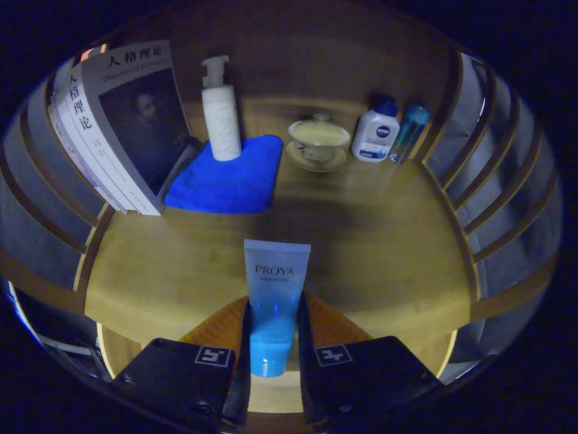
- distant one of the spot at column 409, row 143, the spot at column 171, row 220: spot at column 409, row 143
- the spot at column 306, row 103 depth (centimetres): 22.3
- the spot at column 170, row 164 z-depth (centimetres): 20.6
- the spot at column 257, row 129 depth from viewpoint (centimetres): 25.7
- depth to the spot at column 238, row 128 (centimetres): 21.3
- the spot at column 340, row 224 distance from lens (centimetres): 19.6
